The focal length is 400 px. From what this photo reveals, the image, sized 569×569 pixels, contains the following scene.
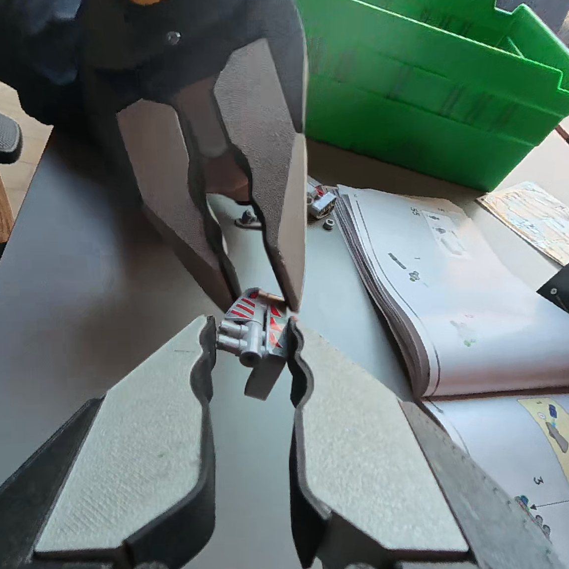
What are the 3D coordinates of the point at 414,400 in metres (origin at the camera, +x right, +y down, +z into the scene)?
(0.072, 0.068, 0.223)

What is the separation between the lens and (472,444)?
0.199 m

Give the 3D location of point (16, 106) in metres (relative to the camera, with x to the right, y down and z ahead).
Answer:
(-1.019, -0.642, 1.589)

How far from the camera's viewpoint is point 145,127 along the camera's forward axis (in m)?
0.172

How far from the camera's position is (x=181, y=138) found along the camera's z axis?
0.554 feet

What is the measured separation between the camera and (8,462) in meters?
0.140

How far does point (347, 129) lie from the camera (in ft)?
1.282

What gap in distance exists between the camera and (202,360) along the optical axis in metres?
0.105

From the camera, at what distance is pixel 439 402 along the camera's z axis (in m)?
0.221

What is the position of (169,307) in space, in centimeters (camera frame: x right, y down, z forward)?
(-6.4, 1.5, 21.9)

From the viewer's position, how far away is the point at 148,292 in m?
0.222

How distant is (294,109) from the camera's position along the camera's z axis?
0.162 m

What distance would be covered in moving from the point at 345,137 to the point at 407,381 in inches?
9.73

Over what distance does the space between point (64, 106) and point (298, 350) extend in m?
0.269
